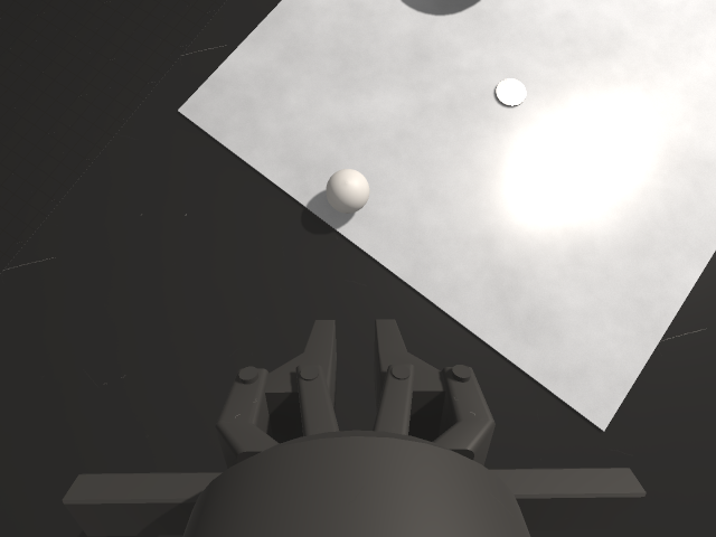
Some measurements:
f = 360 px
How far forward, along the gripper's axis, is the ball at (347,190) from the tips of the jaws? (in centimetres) 16.1 cm
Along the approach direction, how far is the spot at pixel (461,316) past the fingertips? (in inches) 5.1 in
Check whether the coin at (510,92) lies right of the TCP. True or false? true
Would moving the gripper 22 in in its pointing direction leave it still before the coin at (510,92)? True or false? false
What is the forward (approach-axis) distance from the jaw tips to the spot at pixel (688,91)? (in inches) 9.8 in
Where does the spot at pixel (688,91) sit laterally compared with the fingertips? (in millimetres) right 284 mm
